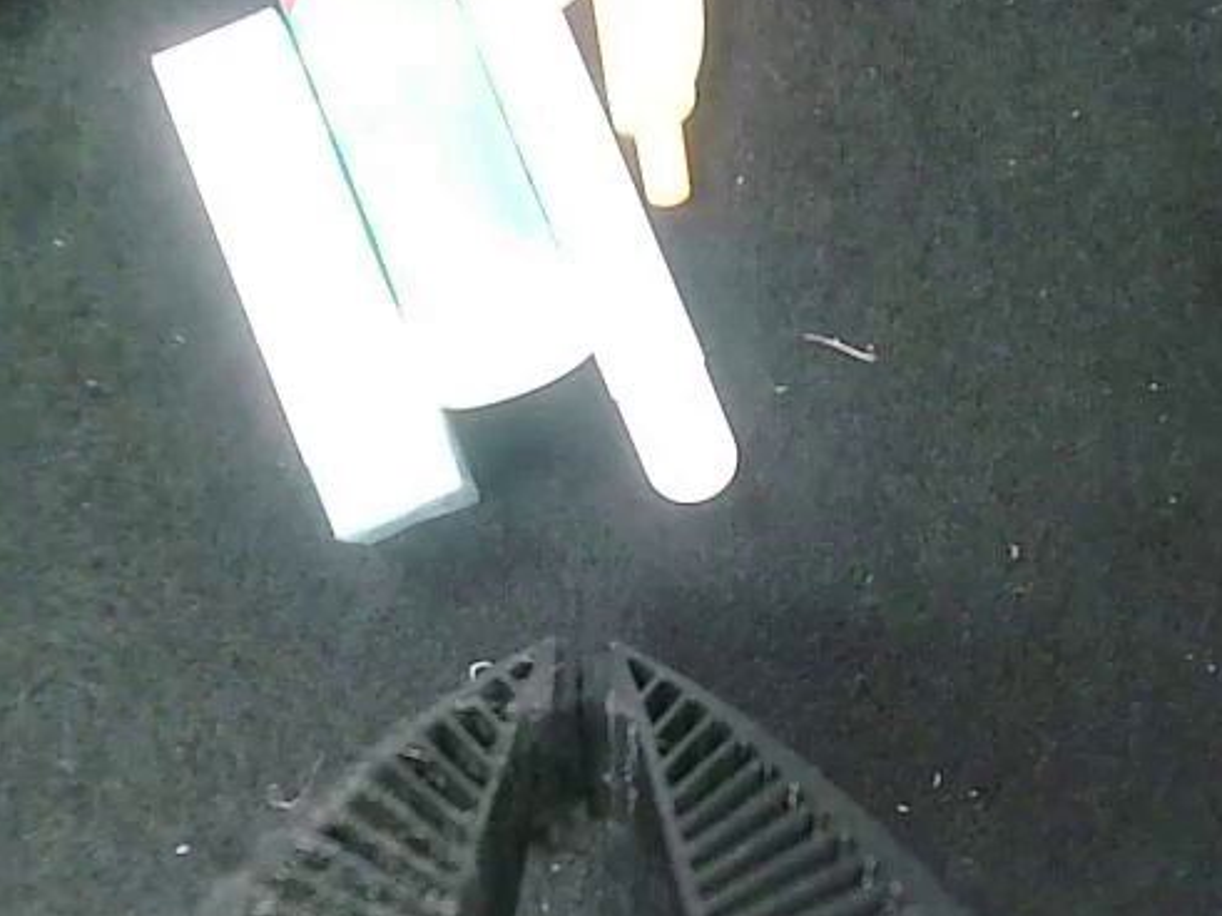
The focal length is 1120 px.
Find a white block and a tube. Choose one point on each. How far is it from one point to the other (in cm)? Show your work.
White block: at (302, 297), depth ≈ 15.1 cm
Tube: at (414, 195), depth ≈ 15.1 cm
Gap across the image ≈ 2.0 cm
Depth gap = 15.1 − 15.1 = 0.0 cm
Distance = √(gap across the image² + depth gap²) = √(2.0² + 0.0²) = 2.0 cm
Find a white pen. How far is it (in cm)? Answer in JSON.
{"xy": [613, 319], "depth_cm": 14.8}
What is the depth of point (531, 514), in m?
0.162
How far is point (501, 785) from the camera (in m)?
0.110
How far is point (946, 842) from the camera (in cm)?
15.6
